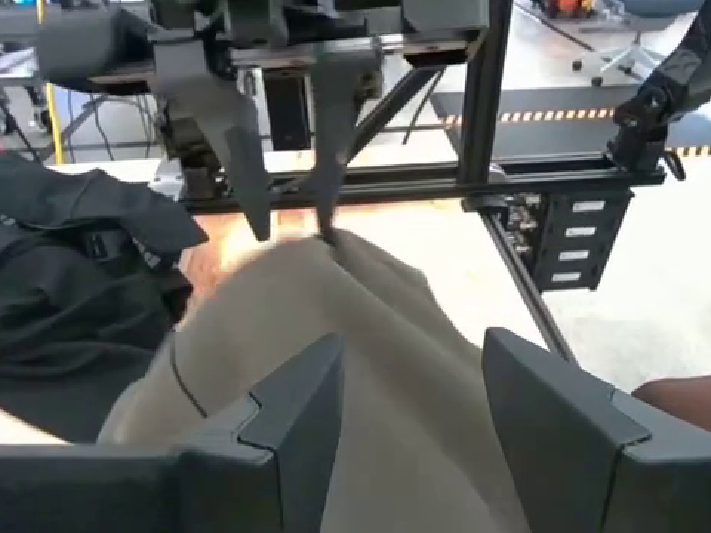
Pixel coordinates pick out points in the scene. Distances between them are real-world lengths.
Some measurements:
- how far away is point (651, 287) from point (526, 219)
- The distance is about 115.1 cm.
- How far from the camera would you say point (634, 108) is?
- Roughly 63.4 cm.
- What's the camera's distance to point (196, 277)?
- Somewhere near 54.3 cm.
- Which is nearer in depth, point (403, 245) or point (651, 287)?
- Point (403, 245) is nearer the lens.
- Tell me which of point (526, 219) and point (328, 59) is more distant from the lens.
- Point (526, 219), by depth.
- For this image, determine the depth of point (225, 88).
- Close to 20.9 cm.
